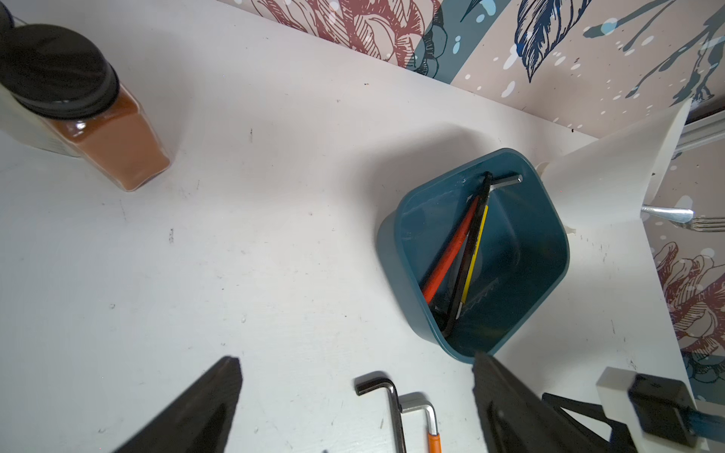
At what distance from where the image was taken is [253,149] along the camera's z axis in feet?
0.860

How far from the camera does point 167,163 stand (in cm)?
22.0

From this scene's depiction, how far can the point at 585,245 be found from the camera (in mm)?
462

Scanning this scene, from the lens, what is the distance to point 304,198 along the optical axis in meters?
0.271

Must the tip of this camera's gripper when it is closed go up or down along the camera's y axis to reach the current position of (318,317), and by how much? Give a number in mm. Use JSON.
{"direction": "down", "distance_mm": 38}

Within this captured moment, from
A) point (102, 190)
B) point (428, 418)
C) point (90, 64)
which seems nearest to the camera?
point (90, 64)

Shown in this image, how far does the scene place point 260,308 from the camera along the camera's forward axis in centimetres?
23.1

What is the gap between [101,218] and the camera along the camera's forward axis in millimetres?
201

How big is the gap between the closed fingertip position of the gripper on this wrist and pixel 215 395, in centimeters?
4.7

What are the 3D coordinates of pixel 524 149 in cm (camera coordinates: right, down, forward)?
(29.7, -12.0, 45.4)

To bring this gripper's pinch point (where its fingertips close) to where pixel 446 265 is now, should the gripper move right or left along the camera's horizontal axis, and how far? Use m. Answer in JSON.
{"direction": "right", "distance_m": 0.104}

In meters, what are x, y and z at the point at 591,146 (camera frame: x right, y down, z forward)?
(0.326, -0.098, 0.354)

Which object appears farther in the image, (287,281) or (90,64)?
(287,281)

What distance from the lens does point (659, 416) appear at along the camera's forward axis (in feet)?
0.595

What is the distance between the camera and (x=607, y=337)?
0.425 m

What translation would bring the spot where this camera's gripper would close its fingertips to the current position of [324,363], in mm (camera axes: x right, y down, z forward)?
(-32, 76, 146)

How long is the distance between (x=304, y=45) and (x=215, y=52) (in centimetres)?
10.4

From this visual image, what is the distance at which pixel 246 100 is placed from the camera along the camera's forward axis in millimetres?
271

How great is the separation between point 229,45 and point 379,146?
0.645ft

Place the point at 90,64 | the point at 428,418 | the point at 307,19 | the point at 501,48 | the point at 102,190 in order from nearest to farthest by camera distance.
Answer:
the point at 90,64
the point at 102,190
the point at 428,418
the point at 307,19
the point at 501,48

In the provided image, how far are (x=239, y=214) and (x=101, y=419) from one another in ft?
0.538

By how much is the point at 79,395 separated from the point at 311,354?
16.1 centimetres

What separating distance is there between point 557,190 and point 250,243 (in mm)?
430

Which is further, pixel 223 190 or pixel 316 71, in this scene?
pixel 316 71

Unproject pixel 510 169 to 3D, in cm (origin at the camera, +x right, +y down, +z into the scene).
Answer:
(20.1, -6.4, 33.6)

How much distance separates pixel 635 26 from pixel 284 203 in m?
0.550

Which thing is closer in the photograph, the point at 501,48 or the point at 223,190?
the point at 223,190
